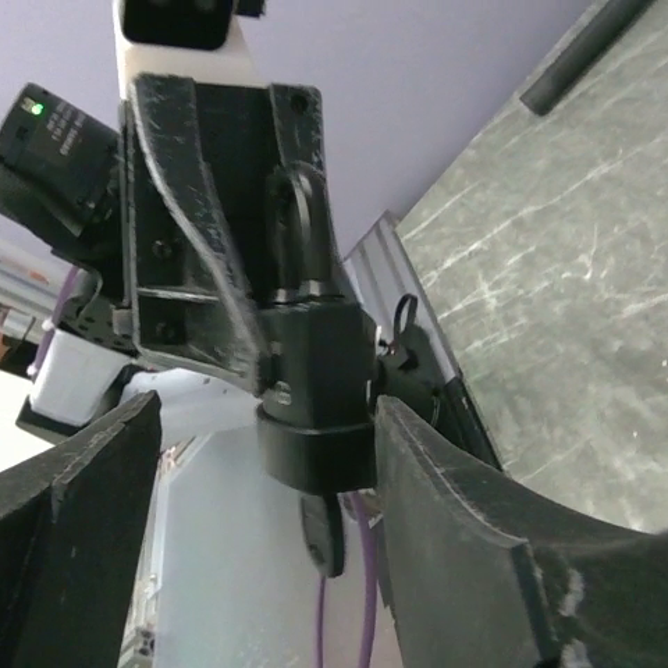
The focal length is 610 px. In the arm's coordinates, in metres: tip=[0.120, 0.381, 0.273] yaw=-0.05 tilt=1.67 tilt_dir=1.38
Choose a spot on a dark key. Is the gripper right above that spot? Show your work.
Dark key: pixel (322, 536)
Where the gripper would land: (311, 429)
Gap right in the picture ≈ -0.028 m
Gap up in the picture ≈ -0.007 m
Picture right, in the arm's axes = (cos(yaw), sin(yaw)) = (cos(-0.05), sin(-0.05)) = (0.999, -0.050)
Picture up, in the arm's axes = (-sin(yaw), cos(yaw)) = (0.050, 0.999)
Move = gap right × picture right + gap up × picture up = -0.028 × (0.999, -0.050) + (-0.007) × (0.050, 0.999) = (-0.028, -0.006) m
New position = tip + move = (0.120, 0.381) + (-0.028, -0.006) = (0.092, 0.375) m
Length of the move = √((-0.028)² + (-0.006)²) = 0.029 m
Lined up (within 0.02 m)? 0.029 ≥ 0.02, so no
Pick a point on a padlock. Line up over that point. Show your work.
Padlock: pixel (315, 404)
Where the gripper would land: (311, 429)
Gap right in the picture ≈ 0.006 m
Gap up in the picture ≈ 0.003 m
Picture right, in the arm's axes = (cos(yaw), sin(yaw)) = (cos(-0.05), sin(-0.05)) = (0.999, -0.050)
Picture up, in the arm's axes = (-sin(yaw), cos(yaw)) = (0.050, 0.999)
Move = gap right × picture right + gap up × picture up = 0.006 × (0.999, -0.050) + 0.003 × (0.050, 0.999) = (0.006, 0.003) m
New position = tip + move = (0.120, 0.381) + (0.006, 0.003) = (0.126, 0.384) m
Length of the move = √(0.006² + 0.003²) = 0.007 m
Lined up before the move (within 0.02 m)? 0.007 < 0.02, so yes
